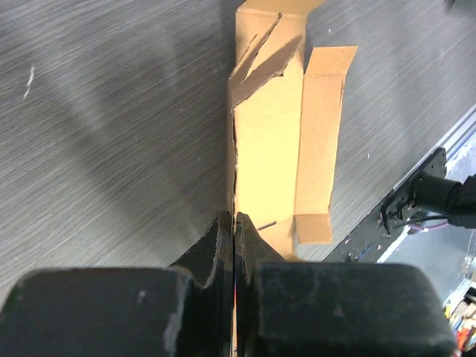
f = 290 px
Q1. What side-to-side motion aligns the claw with the cardboard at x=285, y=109?
a: 0.057 m to the right b: 0.057 m to the left
A1. a

Q2. Approach-axis distance from fingertips to the cardboard, please.
a: 0.187 m b: 0.379 m
A2. a

